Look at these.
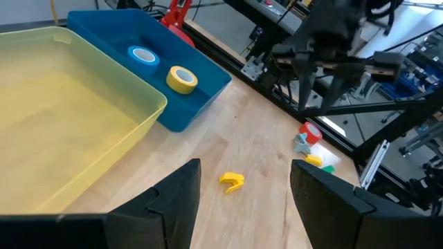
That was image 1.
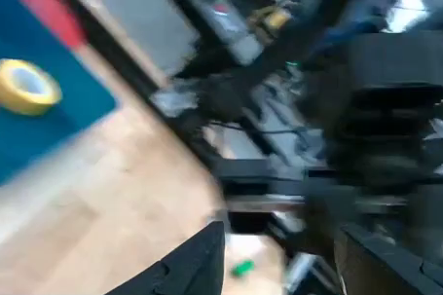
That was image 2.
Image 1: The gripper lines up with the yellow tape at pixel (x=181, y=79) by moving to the left.
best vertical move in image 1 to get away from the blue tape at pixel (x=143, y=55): down
